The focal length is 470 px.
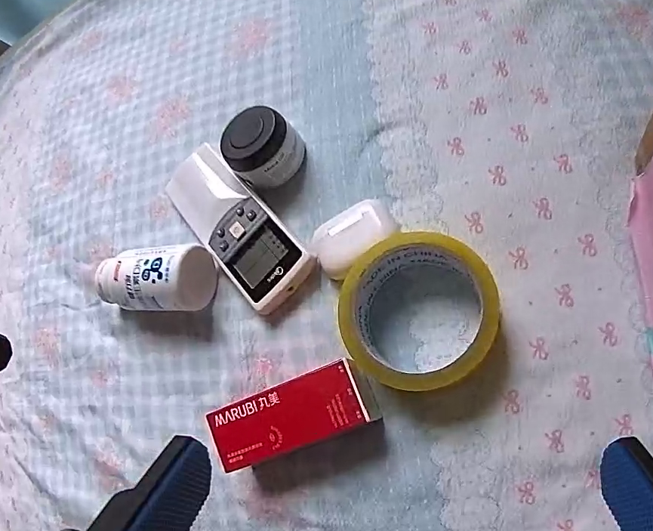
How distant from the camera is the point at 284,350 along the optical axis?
1.052 ft

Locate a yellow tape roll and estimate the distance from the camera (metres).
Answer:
[417,310], 0.297 metres

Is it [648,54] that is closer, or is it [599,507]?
[599,507]

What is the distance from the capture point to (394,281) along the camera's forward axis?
306 mm

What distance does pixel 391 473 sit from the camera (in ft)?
0.89

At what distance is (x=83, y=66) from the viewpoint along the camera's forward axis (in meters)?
0.51

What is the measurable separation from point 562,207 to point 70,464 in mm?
470

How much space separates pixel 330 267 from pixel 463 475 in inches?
6.33

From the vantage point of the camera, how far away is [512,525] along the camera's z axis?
0.776 feet

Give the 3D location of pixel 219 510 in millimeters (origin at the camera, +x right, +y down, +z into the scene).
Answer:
(-86, 177, 303)

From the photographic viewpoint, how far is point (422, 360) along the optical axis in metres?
0.29

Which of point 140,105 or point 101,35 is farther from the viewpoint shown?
point 101,35

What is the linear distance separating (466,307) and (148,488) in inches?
9.46

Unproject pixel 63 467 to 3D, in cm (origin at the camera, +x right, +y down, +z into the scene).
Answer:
(-26.3, 18.3, 36.4)

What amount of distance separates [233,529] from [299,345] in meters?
0.15

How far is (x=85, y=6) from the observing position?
1.807ft

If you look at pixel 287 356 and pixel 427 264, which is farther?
pixel 287 356

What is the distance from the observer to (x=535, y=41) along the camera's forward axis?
1.028ft
